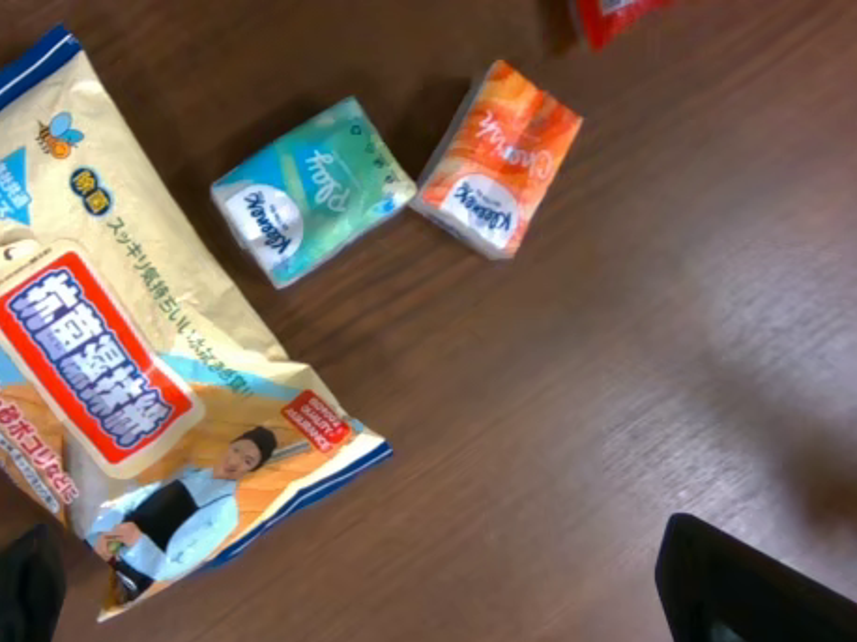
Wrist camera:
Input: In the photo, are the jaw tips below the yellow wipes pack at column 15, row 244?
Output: Yes.
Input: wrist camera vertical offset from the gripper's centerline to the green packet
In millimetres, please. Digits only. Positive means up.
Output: 16
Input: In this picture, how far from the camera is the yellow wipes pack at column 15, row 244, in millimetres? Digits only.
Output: 241
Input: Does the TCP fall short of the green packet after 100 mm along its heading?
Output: Yes.
